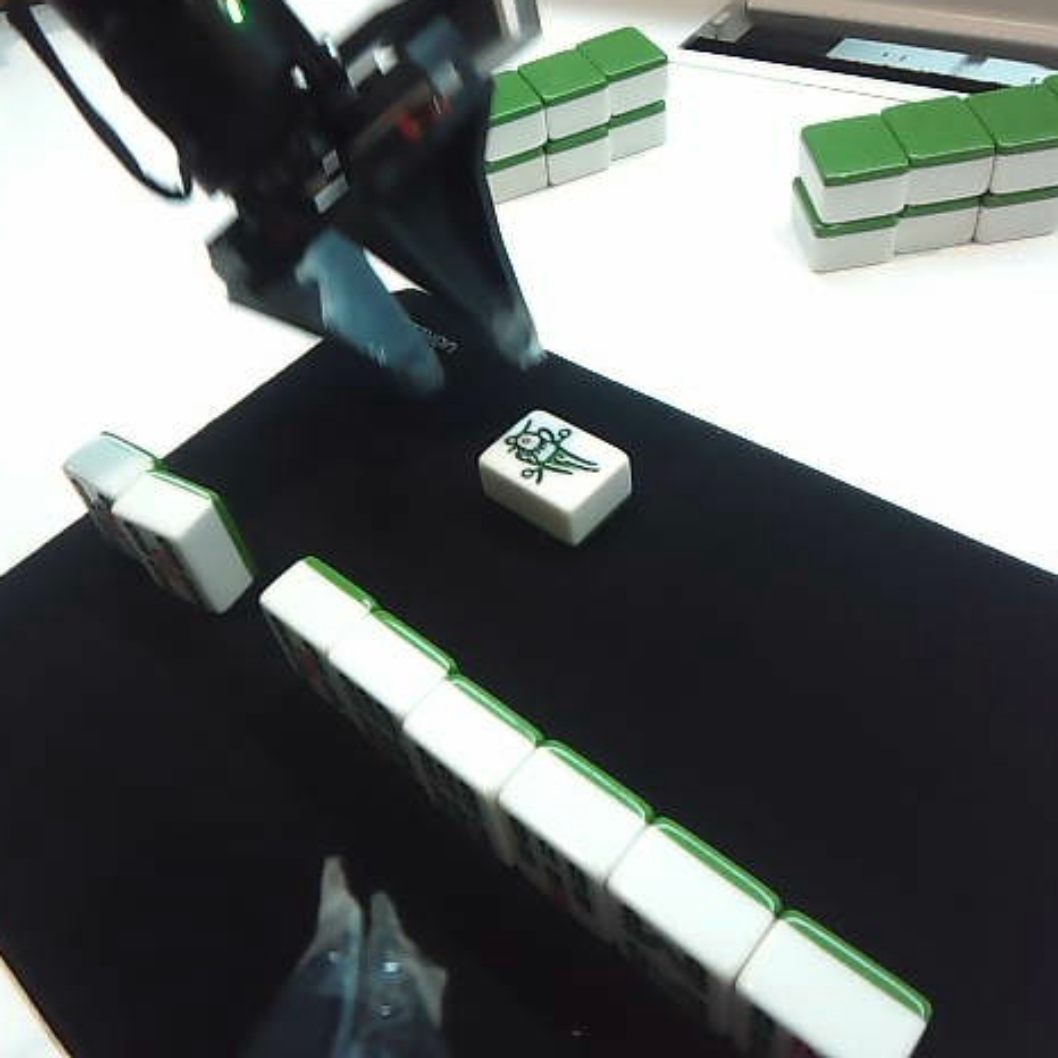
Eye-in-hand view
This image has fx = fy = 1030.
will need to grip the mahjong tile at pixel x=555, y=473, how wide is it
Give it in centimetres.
5 cm

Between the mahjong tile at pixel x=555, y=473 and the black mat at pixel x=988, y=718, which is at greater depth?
the mahjong tile

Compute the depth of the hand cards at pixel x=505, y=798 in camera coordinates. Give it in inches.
10 in

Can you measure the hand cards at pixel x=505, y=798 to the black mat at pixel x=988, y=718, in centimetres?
14 cm

